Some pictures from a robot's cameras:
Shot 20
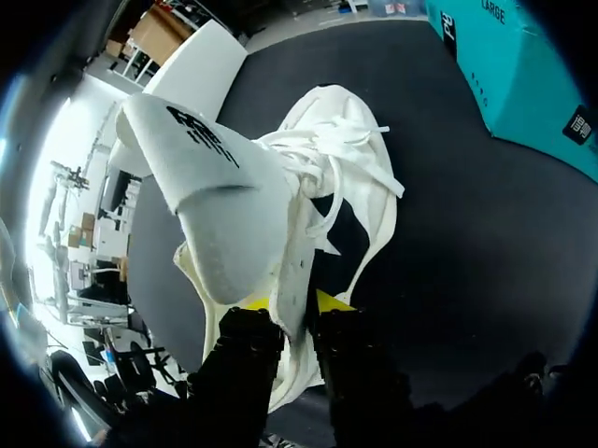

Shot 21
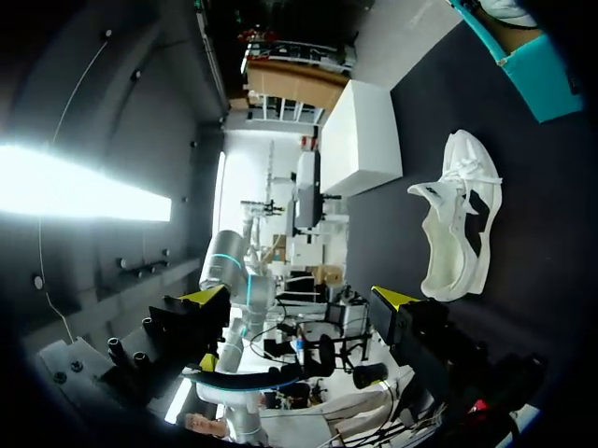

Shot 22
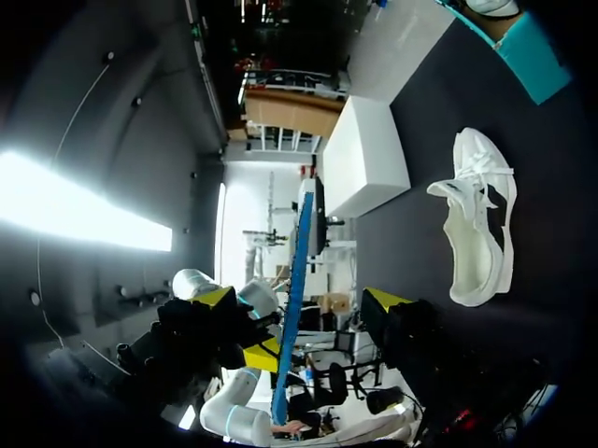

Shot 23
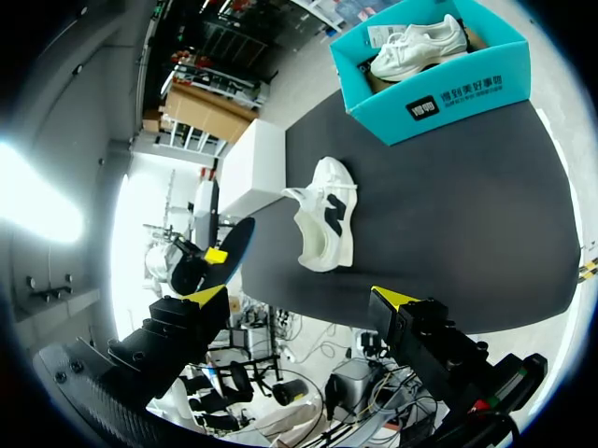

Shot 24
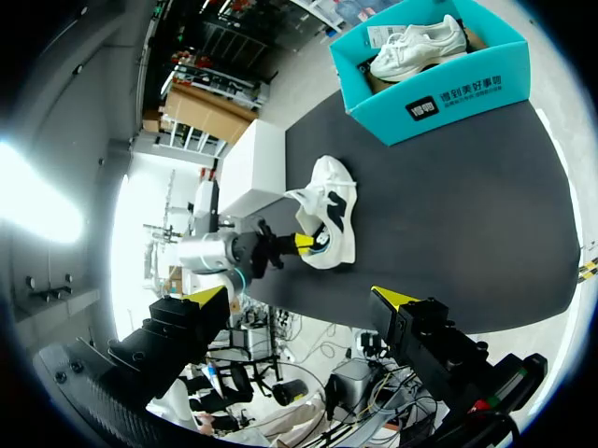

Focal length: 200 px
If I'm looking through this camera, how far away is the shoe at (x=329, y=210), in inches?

17.3 inches from the camera.

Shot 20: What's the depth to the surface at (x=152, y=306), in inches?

12.7 inches, roughly.

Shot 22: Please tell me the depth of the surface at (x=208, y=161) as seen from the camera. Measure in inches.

Looks like 191.2 inches.

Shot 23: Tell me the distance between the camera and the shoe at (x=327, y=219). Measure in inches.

Depth: 16.9 inches.

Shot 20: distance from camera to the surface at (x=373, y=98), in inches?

Looks like 7.2 inches.

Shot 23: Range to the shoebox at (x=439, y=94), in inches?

8.6 inches or so.

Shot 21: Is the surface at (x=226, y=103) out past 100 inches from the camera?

yes

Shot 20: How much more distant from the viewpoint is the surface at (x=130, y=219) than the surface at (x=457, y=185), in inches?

Estimated 64.9 inches.

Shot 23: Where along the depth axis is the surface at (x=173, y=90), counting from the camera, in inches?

The camera is 88.2 inches from the surface at (x=173, y=90).

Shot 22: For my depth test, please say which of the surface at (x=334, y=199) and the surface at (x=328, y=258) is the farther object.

The surface at (x=328, y=258).

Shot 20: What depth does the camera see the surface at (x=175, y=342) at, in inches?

Close to 10.5 inches.

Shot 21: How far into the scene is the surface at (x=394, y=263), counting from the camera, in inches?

Somewhere near 19.8 inches.

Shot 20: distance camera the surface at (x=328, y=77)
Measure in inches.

That's 8.6 inches.

